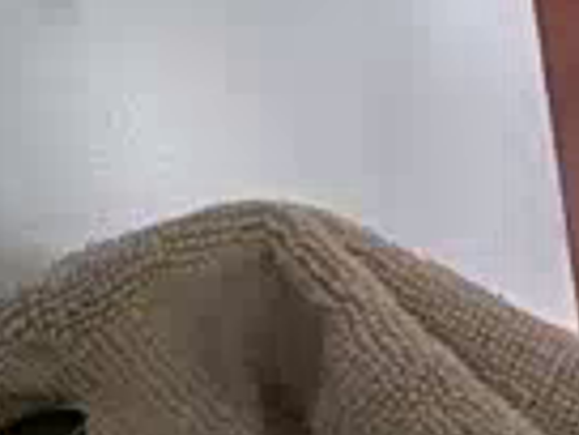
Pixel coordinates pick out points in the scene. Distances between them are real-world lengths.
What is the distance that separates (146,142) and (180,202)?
2.0 centimetres

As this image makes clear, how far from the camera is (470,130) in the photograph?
385mm

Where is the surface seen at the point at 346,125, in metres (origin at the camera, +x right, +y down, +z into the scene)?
(0.021, -0.031, 0.313)

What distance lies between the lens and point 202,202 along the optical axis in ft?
0.856

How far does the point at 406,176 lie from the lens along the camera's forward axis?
0.348 meters

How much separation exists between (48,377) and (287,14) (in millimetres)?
128

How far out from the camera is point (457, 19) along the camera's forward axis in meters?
0.368

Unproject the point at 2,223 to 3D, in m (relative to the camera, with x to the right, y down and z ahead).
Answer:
(-0.060, 0.001, 0.212)

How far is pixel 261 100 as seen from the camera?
275 millimetres

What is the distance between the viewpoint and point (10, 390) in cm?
21.1

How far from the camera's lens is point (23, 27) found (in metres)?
0.210

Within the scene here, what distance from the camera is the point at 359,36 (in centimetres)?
31.2

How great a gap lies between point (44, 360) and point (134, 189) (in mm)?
51

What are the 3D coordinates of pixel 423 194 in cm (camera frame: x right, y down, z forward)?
(5.4, -0.9, 35.9)

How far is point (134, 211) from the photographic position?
0.242m
